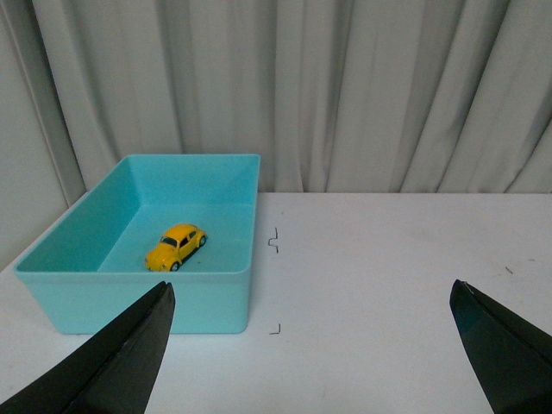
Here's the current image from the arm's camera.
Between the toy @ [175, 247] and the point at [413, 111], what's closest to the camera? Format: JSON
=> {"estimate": "toy @ [175, 247]"}
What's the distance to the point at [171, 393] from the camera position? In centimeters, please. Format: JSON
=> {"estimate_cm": 33.7}
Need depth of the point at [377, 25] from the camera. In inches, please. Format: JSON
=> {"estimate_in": 19.3}
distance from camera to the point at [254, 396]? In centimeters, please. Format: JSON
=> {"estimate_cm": 33.7}
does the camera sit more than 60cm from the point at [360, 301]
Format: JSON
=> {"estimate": false}
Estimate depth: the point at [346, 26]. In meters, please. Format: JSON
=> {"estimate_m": 0.508}
